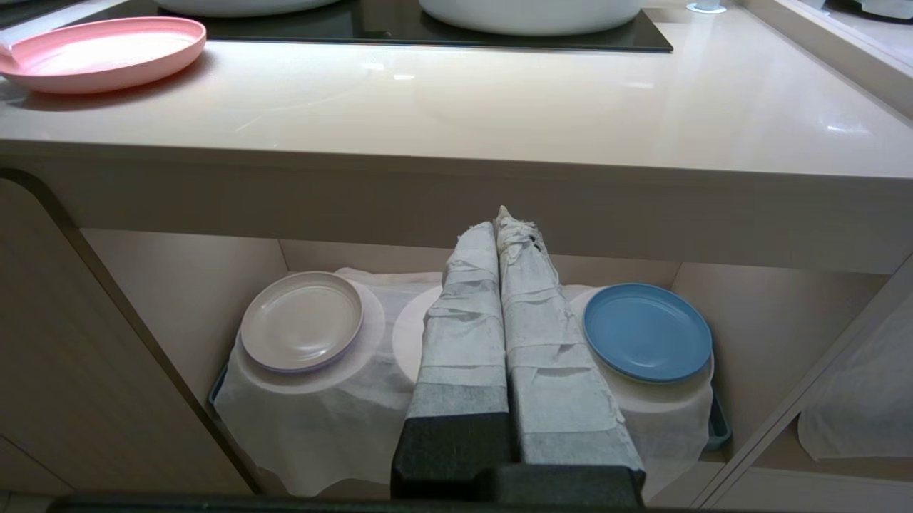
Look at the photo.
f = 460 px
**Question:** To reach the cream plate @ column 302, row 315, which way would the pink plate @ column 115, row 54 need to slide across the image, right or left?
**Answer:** right

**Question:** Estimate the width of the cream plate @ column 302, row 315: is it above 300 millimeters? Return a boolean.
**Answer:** false

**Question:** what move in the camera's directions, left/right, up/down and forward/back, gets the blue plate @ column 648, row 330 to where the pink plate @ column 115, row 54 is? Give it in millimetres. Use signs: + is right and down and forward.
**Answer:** -699, -349, -215

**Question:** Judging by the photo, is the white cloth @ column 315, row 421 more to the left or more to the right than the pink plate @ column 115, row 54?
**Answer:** right

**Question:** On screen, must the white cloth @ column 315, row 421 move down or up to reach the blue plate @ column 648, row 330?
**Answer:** up

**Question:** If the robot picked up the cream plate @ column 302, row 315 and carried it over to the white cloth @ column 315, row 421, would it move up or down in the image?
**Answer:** down

